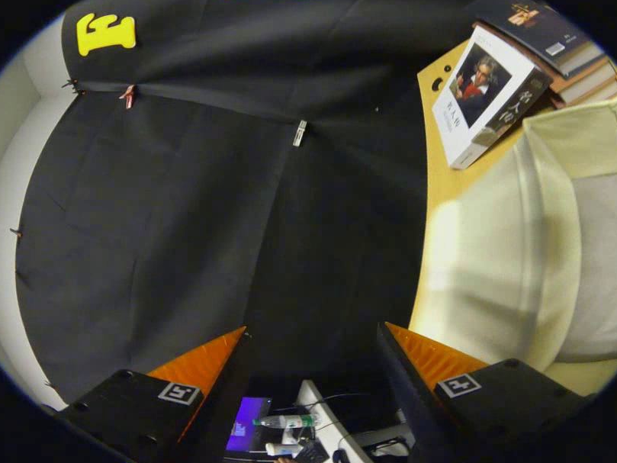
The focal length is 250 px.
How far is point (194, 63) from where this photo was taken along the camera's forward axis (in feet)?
1.86

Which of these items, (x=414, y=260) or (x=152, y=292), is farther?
(x=414, y=260)

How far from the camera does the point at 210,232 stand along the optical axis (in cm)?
70.9

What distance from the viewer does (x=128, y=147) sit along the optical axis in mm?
644

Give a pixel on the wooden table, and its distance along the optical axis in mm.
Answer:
(444, 172), 487 mm

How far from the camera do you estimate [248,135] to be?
777 mm

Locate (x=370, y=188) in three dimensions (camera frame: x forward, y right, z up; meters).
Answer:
(0.872, 0.223, 0.180)

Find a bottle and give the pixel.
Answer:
(287, 421)

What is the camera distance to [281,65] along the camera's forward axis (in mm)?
602

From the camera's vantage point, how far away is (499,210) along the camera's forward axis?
0.32 metres

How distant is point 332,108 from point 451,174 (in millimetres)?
520

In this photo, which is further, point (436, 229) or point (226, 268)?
point (226, 268)

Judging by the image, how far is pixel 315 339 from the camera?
755 mm

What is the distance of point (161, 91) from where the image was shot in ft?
2.17

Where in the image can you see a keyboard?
[310,454]

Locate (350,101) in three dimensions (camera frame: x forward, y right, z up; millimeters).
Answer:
(726, 137, 503)

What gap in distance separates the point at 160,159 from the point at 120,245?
0.34 meters

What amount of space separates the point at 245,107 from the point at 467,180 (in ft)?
2.45

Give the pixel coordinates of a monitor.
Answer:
[249, 424]

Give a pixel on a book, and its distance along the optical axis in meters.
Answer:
(485, 97), 0.247 meters

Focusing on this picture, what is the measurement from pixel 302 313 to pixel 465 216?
57.6 centimetres

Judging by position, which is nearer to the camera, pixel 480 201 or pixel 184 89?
pixel 480 201
